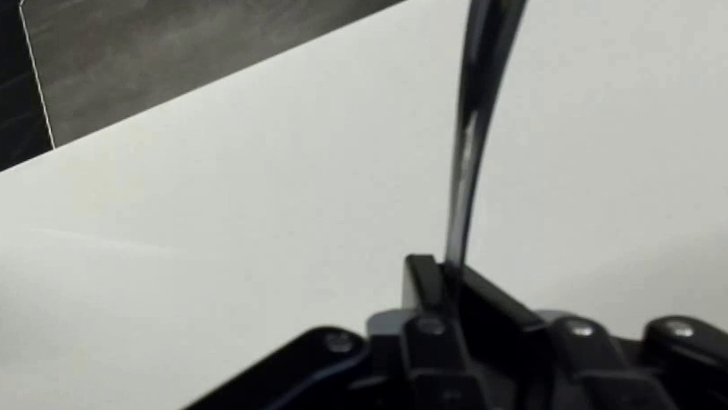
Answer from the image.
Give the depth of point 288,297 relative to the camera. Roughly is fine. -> I'd say 0.25 metres.
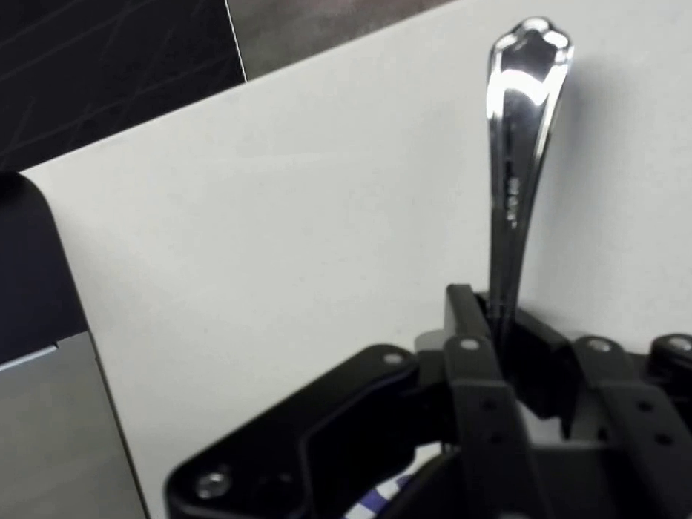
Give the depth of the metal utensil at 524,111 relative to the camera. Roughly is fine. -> I'd say 0.14 metres.
